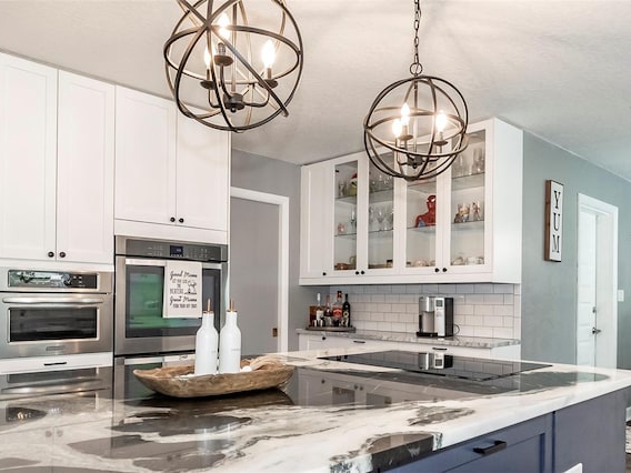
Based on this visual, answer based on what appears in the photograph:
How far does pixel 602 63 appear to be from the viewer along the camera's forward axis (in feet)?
9.74

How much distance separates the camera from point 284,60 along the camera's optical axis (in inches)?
118

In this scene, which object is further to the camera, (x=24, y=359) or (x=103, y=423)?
(x=24, y=359)

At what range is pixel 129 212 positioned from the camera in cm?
334

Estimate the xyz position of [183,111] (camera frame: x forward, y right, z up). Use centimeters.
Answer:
(168, -38, 36)

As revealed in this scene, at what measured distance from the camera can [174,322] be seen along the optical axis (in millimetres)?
3507

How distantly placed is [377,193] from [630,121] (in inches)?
74.1

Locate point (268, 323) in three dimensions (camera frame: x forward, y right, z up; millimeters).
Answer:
(5013, -407, -752)

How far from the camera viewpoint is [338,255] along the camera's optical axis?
5.05 m

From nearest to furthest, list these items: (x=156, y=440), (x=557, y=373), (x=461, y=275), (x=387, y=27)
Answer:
(x=156, y=440) < (x=557, y=373) < (x=387, y=27) < (x=461, y=275)

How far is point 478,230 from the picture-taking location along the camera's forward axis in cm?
404

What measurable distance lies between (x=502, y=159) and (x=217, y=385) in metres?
3.08

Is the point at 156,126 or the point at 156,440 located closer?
the point at 156,440

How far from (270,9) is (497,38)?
1.06 metres

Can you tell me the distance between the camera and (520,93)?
345 centimetres

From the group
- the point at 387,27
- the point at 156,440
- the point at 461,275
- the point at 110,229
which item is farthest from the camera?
the point at 461,275

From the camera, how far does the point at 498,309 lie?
165 inches

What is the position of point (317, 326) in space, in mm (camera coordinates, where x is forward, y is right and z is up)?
(5121, 14, -797)

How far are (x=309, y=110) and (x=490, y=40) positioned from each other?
4.60ft

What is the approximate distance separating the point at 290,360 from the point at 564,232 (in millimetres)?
3182

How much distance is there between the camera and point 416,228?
4469mm

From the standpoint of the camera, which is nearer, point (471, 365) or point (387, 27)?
point (471, 365)

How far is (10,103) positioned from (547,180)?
3642 millimetres
